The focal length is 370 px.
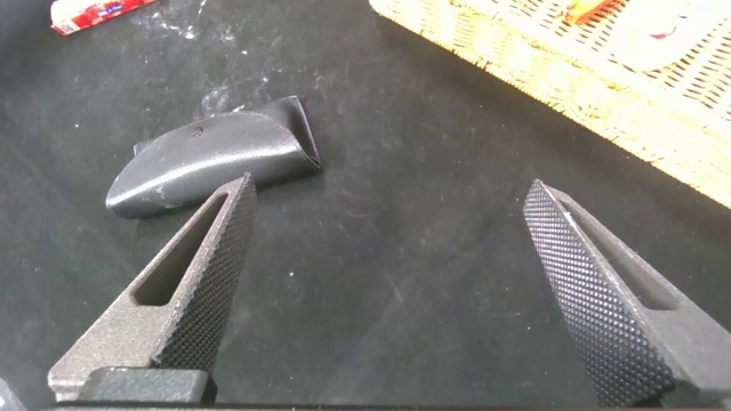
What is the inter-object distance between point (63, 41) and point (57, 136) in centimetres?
11.0

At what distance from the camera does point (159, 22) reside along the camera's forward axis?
0.374 meters

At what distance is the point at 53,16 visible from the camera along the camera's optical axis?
1.247ft

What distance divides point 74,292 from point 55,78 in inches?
8.97

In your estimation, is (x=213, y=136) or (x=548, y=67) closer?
(x=548, y=67)

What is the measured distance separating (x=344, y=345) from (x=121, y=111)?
0.309 metres

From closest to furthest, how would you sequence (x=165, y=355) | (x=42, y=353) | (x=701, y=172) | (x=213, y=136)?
(x=165, y=355) < (x=701, y=172) < (x=213, y=136) < (x=42, y=353)

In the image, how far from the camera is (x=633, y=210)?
0.259m

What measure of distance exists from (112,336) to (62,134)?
401 mm

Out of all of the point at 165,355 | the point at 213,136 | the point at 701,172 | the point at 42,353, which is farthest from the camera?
the point at 42,353

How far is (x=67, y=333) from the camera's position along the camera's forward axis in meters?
0.324

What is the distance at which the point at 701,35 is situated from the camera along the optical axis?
0.740 ft

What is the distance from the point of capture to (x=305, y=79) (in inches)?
12.96

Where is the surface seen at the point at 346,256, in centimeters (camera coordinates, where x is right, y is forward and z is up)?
(-1.3, 29.1, -3.7)

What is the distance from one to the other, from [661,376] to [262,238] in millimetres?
277

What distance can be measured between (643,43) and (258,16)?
1.030 ft

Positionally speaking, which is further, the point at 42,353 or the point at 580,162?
the point at 42,353

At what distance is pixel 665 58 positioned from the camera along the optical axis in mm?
246

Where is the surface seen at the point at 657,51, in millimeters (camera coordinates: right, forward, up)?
(193, 241, 103)

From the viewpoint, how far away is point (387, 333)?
27.3cm

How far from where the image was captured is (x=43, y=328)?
1.080 ft

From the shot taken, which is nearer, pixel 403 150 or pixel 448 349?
pixel 448 349

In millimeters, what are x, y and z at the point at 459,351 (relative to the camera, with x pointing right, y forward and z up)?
(68, 262, -100)
